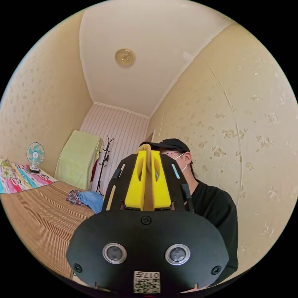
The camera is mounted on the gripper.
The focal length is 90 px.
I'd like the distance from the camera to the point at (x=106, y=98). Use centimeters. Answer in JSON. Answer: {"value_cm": 318.1}
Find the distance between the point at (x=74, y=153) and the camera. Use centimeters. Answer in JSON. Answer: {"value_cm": 241.3}
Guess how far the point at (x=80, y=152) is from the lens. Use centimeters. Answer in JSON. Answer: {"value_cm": 251.2}
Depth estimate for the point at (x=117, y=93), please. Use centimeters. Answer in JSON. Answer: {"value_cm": 293.9}
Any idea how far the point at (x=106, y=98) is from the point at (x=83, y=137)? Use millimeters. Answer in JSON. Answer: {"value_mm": 2023}
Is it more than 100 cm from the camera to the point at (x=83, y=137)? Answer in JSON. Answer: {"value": true}
